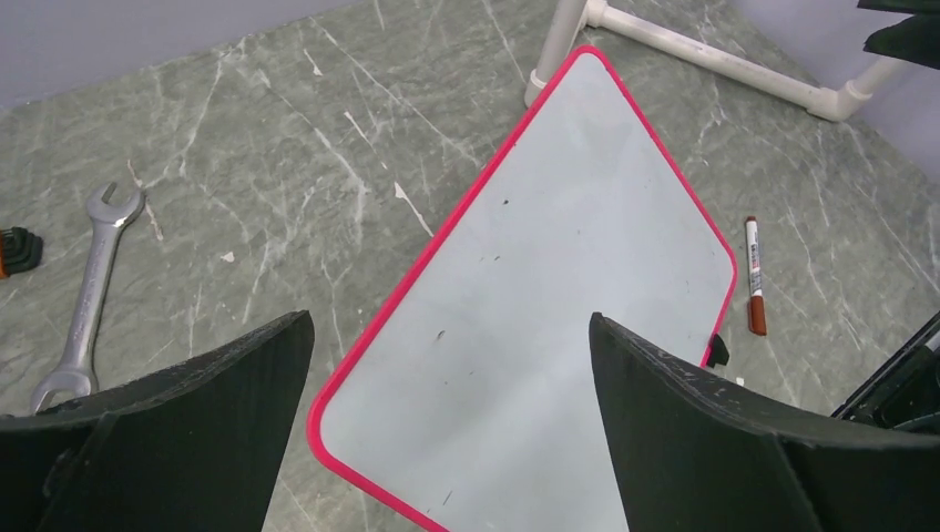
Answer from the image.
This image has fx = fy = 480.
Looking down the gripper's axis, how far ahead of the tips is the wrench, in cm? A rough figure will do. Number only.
9
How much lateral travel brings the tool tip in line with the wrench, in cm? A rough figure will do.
left: 32
